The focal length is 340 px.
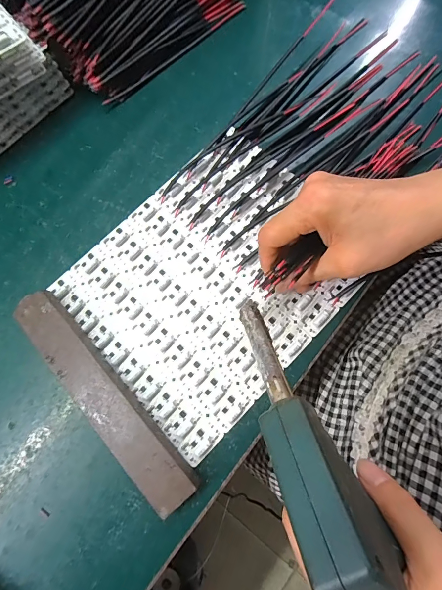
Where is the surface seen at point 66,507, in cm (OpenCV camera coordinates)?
(-11.8, 16.3, 25.9)

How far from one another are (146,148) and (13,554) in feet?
1.175

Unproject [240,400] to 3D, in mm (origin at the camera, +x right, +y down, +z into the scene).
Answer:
(15, 85, 273)

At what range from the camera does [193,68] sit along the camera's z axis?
1.174ft

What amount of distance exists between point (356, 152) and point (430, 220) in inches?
5.74

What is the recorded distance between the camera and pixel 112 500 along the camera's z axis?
0.260 metres

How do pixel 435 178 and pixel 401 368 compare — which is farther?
pixel 401 368

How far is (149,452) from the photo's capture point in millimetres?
248

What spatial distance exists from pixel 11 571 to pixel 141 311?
0.694 feet

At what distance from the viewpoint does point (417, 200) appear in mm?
213

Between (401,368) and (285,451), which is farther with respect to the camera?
(401,368)

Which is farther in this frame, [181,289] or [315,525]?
[181,289]

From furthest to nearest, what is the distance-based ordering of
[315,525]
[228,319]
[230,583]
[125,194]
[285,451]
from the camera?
[230,583] > [125,194] > [228,319] > [285,451] > [315,525]

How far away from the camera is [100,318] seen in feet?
0.964

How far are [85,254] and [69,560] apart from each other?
239 mm

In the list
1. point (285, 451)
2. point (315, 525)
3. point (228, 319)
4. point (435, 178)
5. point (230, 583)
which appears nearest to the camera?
point (315, 525)

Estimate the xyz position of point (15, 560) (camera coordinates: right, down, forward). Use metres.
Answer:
(-0.152, 0.196, 0.250)

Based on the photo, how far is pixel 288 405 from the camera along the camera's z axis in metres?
0.179

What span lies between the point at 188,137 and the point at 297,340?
22.3cm

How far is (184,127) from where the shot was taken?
1.114ft

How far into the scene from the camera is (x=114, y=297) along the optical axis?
0.298 metres

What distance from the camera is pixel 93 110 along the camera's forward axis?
0.347 m

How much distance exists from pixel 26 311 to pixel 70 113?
213 mm
